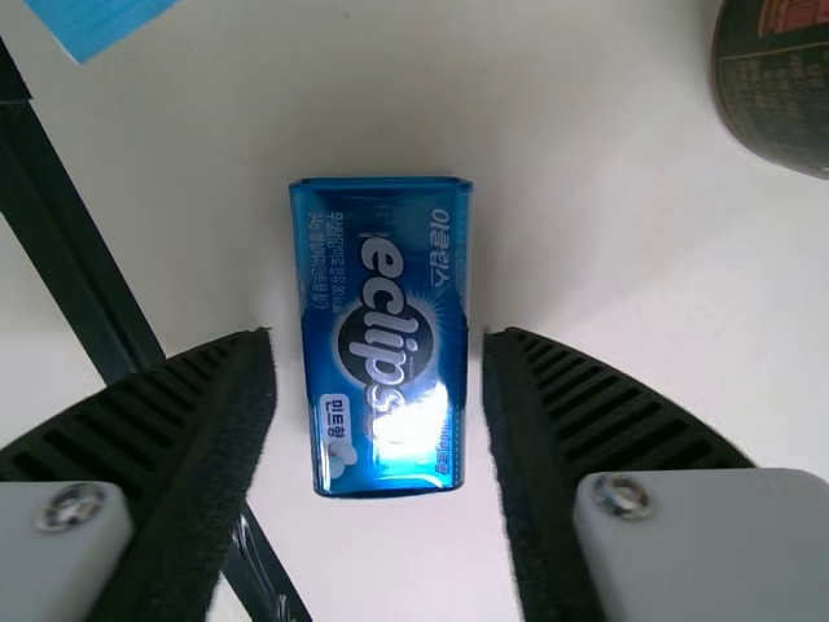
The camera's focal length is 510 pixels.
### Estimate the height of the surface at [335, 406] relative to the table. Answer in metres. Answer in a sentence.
The surface at [335, 406] is 0.021 m above the table.

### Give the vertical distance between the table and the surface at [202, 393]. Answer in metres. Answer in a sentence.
Relative to the table, the height of the surface at [202, 393] is 0.046 m.

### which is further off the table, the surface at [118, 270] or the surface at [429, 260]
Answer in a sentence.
The one that's higher is the surface at [429, 260].

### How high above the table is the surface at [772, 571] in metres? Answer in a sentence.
The surface at [772, 571] is 0.092 m above the table.

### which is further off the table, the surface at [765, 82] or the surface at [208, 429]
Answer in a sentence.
Of the surface at [765, 82] and the surface at [208, 429], the surface at [208, 429] is higher.

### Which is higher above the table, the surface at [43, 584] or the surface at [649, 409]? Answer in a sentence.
Of the surface at [43, 584] and the surface at [649, 409], the surface at [43, 584] is higher.

